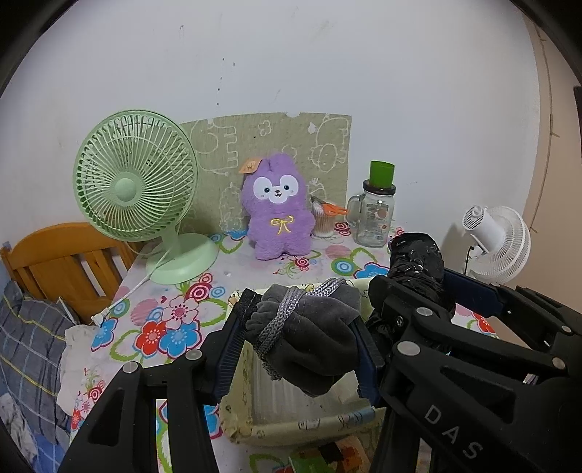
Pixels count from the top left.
What's the distance to the yellow bow located at (283, 222) from the camera position?
a: 16.9 in
b: 28.3 in
Answer: a
Which is further into the scene, the plain pale wall located at (291, 72) or the mint-green desk fan located at (134, 189)?
a: the mint-green desk fan
b: the plain pale wall
Answer: b
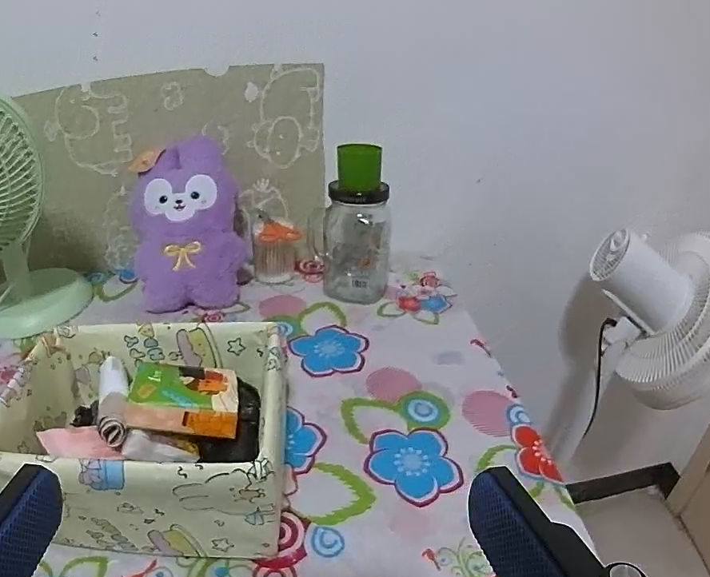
What's the distance to pixel (126, 260) from the camera position?
a: 26.7 in
b: 50.3 in
Answer: a
Which is further into the scene, the orange-green carton located at (185, 399) or the pale yellow fabric box located at (141, 507)?
a: the orange-green carton
b: the pale yellow fabric box
Answer: a
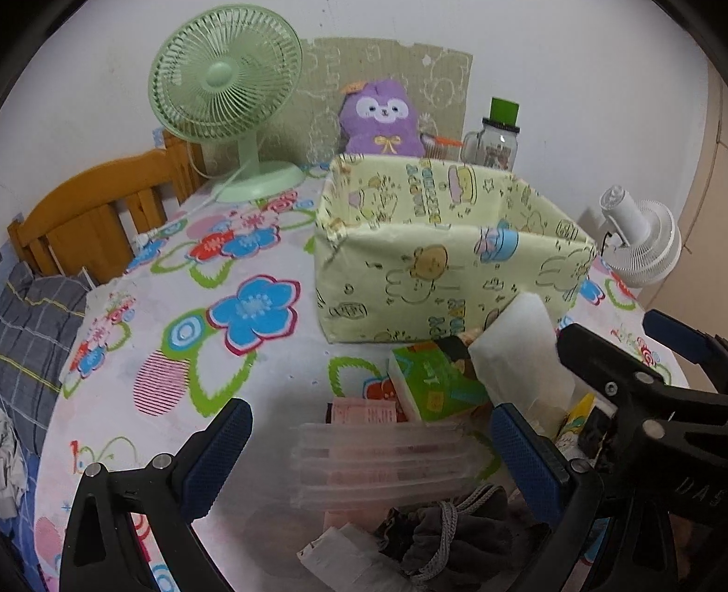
What's the distance to the purple plush located at (383, 120) from the camera position?
a: 45.4 in
b: 75.3 in
c: 27.4 in
d: 16.5 in
Answer: d
Which is further into the scene, the grey drawstring pouch located at (455, 534) or pixel (435, 191)?
a: the grey drawstring pouch located at (455, 534)
b: pixel (435, 191)
Answer: b
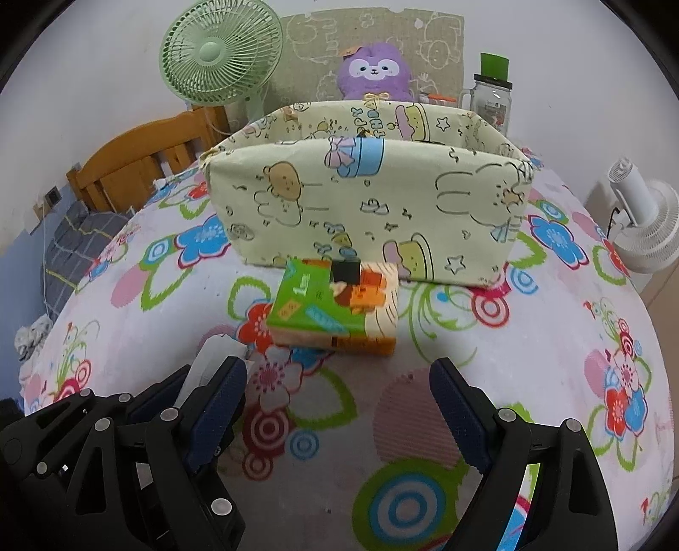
What's the distance to the open cream cartoon-print fabric box located at (368, 211) from the camera position?
a: 2.6 in
b: 1.2 in
c: 5.5 in
d: 0.6 in
Answer: c
Which is further into the scene, pixel (281, 451) or pixel (322, 127)?
a: pixel (322, 127)
b: pixel (281, 451)
Answer: a
